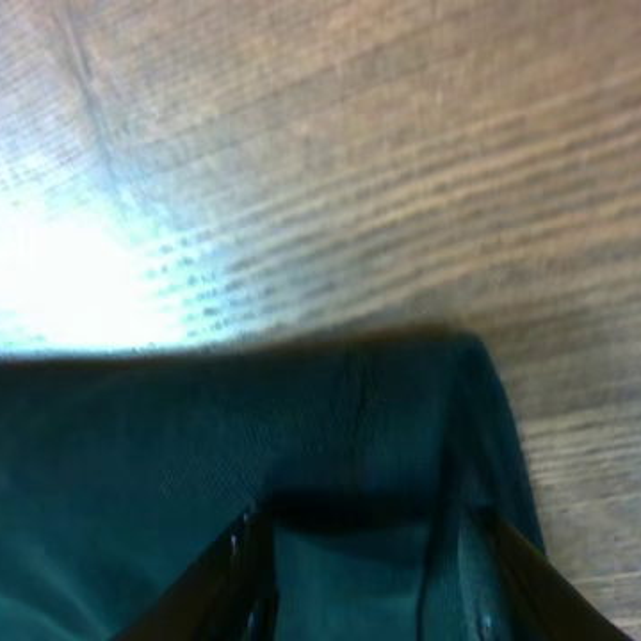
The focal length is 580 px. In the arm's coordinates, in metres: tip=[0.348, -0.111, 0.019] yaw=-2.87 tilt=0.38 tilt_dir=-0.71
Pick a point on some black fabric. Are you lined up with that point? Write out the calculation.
Black fabric: at (32, 483)
Where the gripper would land: (395, 498)
Gap right in the image: about -0.083 m
Gap up in the image: about -0.006 m (measured in the arm's xy plane; from this camera angle, the point appears above the landing spot)
Image right, in the arm's axes = (cos(yaw), sin(yaw)) = (cos(-2.87), sin(-2.87)) = (-0.963, -0.268)
Image up, in the arm's axes = (-sin(yaw), cos(yaw)) = (0.268, -0.963)
Move = gap right * image right + gap up * image up = -0.083 * (-0.963, -0.268) + (-0.006) * (0.268, -0.963) = (0.078, 0.028) m
Target = tip + move = (0.348, -0.111) + (0.078, 0.028) = (0.426, -0.083) m
Distance to move = sqrt(0.078^2 + 0.028^2) = 0.083 m
Lined up (within 0.02 m)? 0.083 >= 0.02, so no
